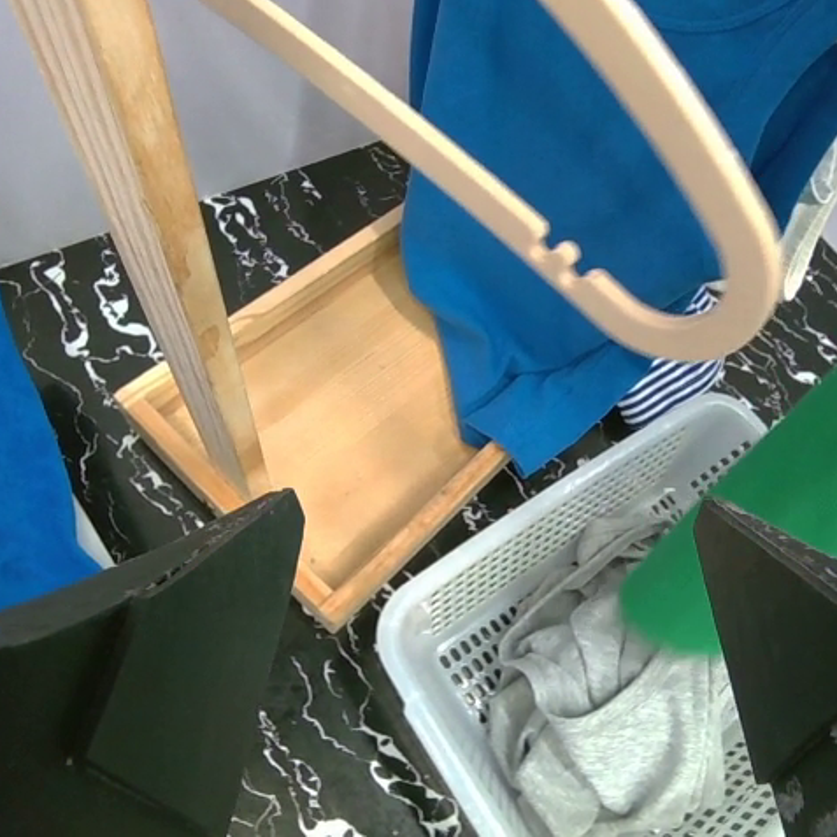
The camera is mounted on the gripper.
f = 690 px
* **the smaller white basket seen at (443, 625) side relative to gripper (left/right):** left
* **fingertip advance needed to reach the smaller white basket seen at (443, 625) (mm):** 131
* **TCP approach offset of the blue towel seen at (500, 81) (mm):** 375
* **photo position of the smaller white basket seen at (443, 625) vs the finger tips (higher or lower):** lower
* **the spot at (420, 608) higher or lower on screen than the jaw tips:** lower
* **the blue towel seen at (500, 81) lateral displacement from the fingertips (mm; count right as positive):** -6
